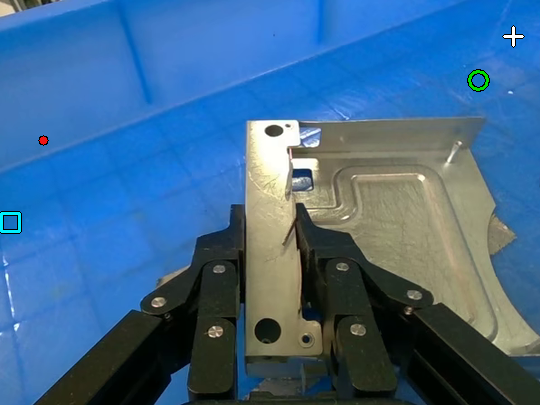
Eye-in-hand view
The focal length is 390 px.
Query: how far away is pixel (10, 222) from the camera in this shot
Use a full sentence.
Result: Pixel (10, 222) is at a depth of 241 millimeters.
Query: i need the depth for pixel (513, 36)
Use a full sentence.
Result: The range from the camera to pixel (513, 36) is 383 millimeters.
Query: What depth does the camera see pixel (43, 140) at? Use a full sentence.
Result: The picture puts pixel (43, 140) at a depth of 271 millimeters.
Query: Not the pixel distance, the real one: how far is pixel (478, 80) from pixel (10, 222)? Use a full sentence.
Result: The real-world distance between pixel (478, 80) and pixel (10, 222) is approximately 371 millimeters.
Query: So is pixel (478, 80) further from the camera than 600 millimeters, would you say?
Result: Nope
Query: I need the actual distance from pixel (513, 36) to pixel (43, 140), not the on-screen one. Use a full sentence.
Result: The real-world distance between pixel (513, 36) and pixel (43, 140) is approximately 418 millimeters.
